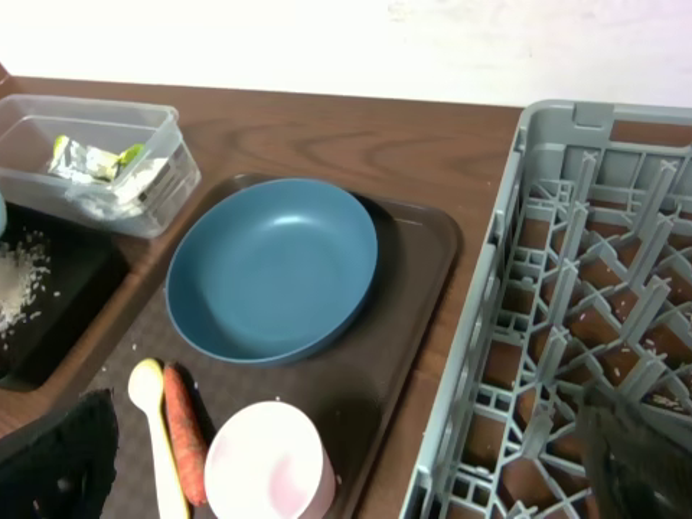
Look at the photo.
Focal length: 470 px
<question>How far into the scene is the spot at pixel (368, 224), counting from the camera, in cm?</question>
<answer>The camera is 43 centimeters from the spot at pixel (368, 224).</answer>
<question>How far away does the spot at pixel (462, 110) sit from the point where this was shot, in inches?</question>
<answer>Around 22 inches.</answer>
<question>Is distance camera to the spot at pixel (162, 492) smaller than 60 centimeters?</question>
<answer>Yep</answer>
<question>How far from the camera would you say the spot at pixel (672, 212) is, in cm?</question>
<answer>42 centimeters from the camera.</answer>
